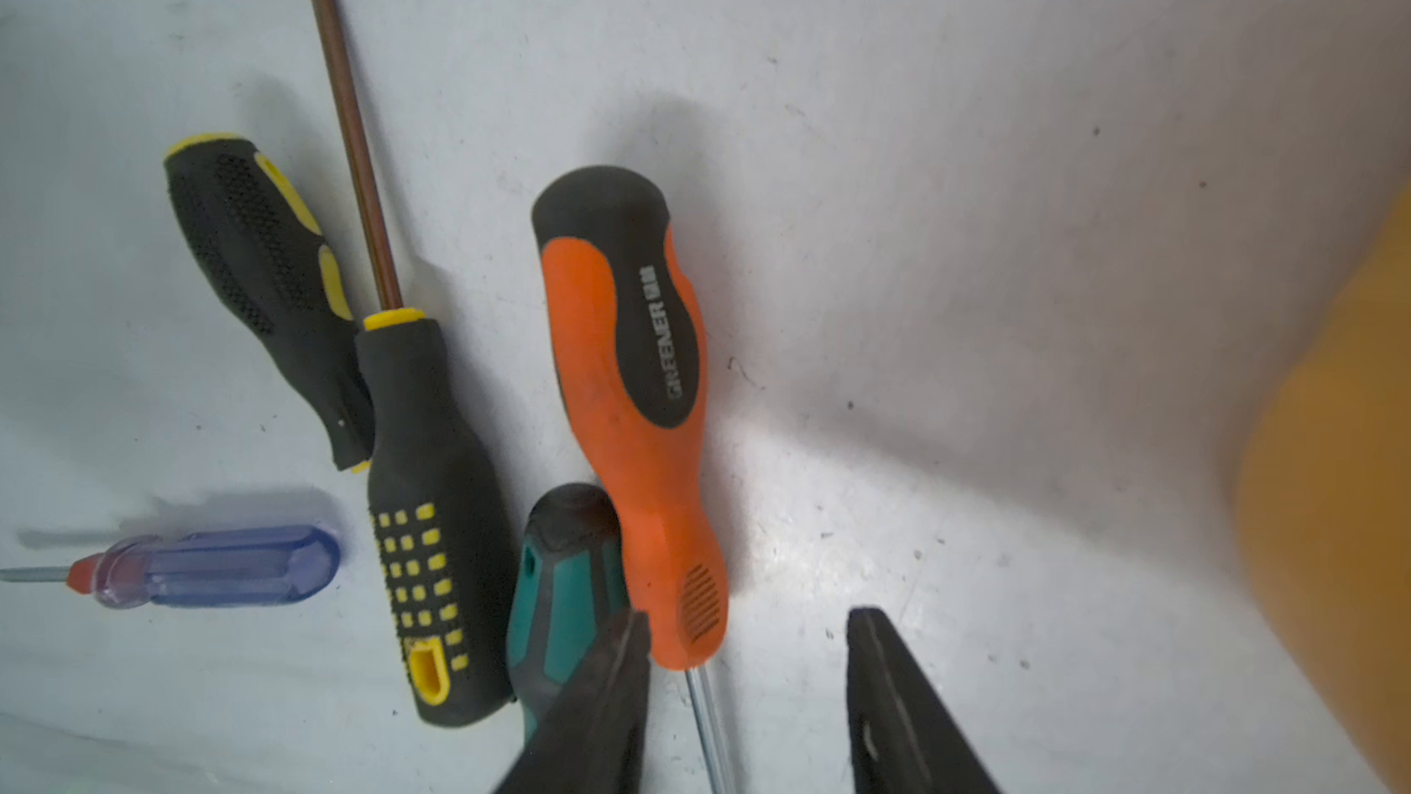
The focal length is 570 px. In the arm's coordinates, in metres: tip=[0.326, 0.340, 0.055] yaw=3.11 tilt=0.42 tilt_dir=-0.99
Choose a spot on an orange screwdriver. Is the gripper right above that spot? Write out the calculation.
Orange screwdriver: pixel (620, 300)
Going straight down, the gripper lands at: (792, 532)
Gap right in the picture ≈ -0.027 m
Gap up in the picture ≈ 0.053 m
Picture right, in the arm's axes = (cos(yaw), sin(yaw)) = (cos(3.11), sin(3.11)) = (-1.000, 0.032)
Picture up, in the arm's axes = (-sin(yaw), cos(yaw)) = (-0.032, -1.000)
Move = gap right × picture right + gap up × picture up = -0.027 × (-1.000, 0.032) + 0.053 × (-0.032, -1.000) = (0.025, -0.054) m
Target = tip + move = (0.326, 0.340) + (0.025, -0.054) = (0.351, 0.286) m
Length of the move = √(0.025² + (-0.054)²) = 0.060 m
Lined up (within 0.02 m)? 0.060 ≥ 0.02, so no
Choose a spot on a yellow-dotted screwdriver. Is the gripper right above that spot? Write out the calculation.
Yellow-dotted screwdriver: pixel (446, 540)
Going straight down, the gripper lands at: (792, 532)
Gap right in the picture ≈ -0.076 m
Gap up in the picture ≈ -0.001 m
Picture right, in the arm's axes = (cos(yaw), sin(yaw)) = (cos(3.11), sin(3.11)) = (-1.000, 0.032)
Picture up, in the arm's axes = (-sin(yaw), cos(yaw)) = (-0.032, -1.000)
Move = gap right × picture right + gap up × picture up = -0.076 × (-1.000, 0.032) + (-0.001) × (-0.032, -1.000) = (0.076, -0.001) m
Target = tip + move = (0.326, 0.340) + (0.076, -0.001) = (0.402, 0.339) m
Length of the move = √(0.076² + (-0.001)²) = 0.076 m
Lined up (within 0.02 m)? 0.076 ≥ 0.02, so no
